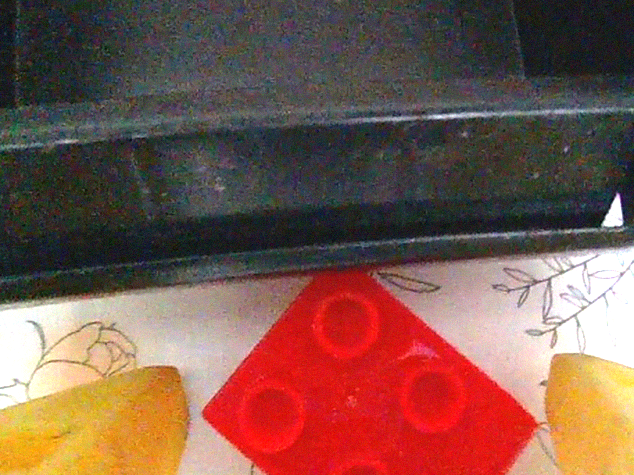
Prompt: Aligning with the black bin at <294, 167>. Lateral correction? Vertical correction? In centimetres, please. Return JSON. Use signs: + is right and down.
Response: {"right_cm": -0.8, "down_cm": -4.8}

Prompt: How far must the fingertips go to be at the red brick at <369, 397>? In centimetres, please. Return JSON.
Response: {"value_cm": 1.6}

